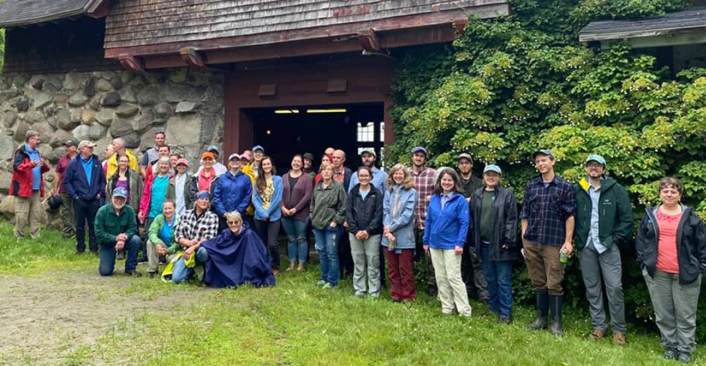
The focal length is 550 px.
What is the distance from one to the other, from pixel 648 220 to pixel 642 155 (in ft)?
3.76

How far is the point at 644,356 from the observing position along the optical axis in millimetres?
4742

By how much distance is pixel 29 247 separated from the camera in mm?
8914

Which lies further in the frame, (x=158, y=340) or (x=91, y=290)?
(x=91, y=290)

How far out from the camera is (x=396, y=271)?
247 inches

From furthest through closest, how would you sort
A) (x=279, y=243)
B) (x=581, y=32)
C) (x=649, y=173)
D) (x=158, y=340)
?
(x=279, y=243) → (x=581, y=32) → (x=649, y=173) → (x=158, y=340)

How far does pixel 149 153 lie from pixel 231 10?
2864mm

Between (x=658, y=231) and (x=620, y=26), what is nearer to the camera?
(x=658, y=231)

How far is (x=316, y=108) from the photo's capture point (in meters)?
11.3

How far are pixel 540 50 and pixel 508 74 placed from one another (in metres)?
0.57

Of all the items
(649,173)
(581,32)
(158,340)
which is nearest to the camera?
(158,340)

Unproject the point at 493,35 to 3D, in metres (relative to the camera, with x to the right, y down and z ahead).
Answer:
(1.99, -2.09, 7.73)

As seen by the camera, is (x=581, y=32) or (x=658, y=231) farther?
(x=581, y=32)

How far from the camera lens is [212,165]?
26.7 ft

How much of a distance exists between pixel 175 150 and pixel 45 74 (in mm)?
3569

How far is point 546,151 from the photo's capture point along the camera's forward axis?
5426 millimetres

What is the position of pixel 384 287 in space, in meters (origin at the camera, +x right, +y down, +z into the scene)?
(0.40, 1.32, 6.87)

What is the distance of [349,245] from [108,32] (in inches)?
263

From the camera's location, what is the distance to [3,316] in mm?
5289

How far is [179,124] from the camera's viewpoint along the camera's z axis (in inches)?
419

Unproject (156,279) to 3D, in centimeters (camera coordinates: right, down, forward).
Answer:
(-253, 125, 703)

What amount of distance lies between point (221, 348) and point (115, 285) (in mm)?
2911

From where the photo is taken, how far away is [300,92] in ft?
33.5
